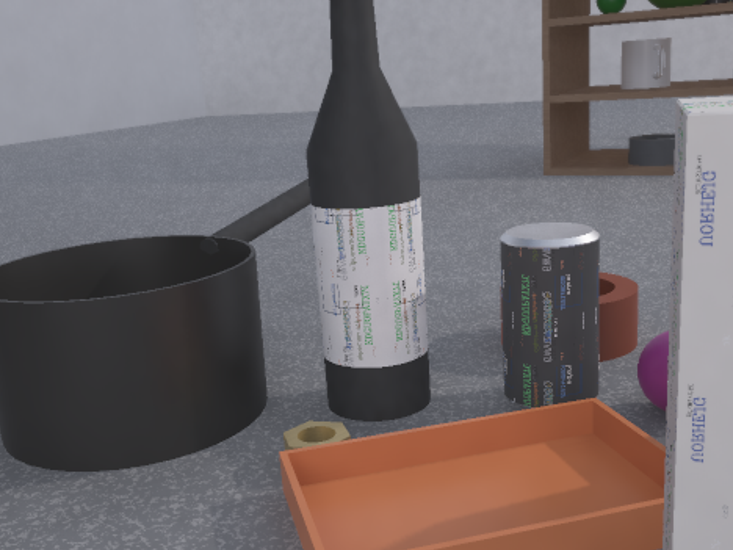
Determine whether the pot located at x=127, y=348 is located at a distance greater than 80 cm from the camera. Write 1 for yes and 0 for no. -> 0
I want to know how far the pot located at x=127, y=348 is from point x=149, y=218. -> Around 103.6 cm.
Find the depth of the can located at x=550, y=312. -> Roughly 56.2 cm from the viewpoint.
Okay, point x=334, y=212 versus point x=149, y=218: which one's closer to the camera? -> Point x=334, y=212 is closer.
